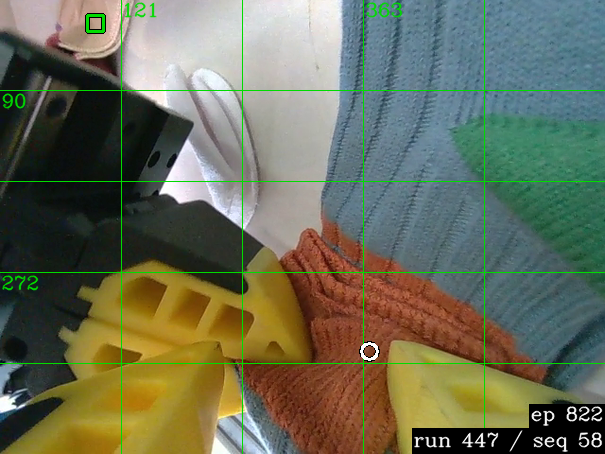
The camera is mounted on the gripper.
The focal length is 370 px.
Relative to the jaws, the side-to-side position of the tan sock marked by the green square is 0.143 m left.
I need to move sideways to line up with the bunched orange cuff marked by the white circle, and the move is 0.017 m right.
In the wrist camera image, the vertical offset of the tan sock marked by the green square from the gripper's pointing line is 0.084 m up.
